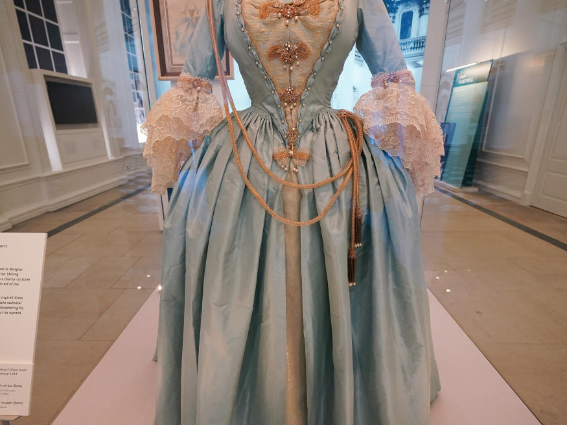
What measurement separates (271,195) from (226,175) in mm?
149

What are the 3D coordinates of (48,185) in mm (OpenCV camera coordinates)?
(-2763, -311, 3864)

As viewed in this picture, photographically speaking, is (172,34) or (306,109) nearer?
(306,109)

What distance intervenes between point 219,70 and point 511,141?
477 cm

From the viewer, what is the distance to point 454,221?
11.7 ft

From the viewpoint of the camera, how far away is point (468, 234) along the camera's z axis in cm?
319

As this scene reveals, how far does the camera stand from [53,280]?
2.33 metres

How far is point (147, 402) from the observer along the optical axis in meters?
1.32

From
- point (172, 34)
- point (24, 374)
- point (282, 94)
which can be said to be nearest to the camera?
point (24, 374)

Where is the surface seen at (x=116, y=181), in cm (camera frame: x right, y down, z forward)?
(-228, -42, 445)

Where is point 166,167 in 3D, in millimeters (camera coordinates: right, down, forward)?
(-368, -141, 1021)

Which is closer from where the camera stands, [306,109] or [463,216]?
[306,109]

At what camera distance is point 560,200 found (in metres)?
3.62

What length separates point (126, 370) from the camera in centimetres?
151

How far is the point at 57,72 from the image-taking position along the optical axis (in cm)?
401

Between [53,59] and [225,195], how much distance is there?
4.68 metres

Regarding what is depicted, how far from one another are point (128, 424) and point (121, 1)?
384cm

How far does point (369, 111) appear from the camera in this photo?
3.03 feet

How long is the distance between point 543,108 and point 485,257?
8.28 ft

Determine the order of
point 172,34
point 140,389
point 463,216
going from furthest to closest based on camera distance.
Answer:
point 463,216, point 172,34, point 140,389

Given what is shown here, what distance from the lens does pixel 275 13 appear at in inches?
36.0

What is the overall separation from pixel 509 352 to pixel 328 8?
5.94 feet

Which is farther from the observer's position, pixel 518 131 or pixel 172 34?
pixel 518 131
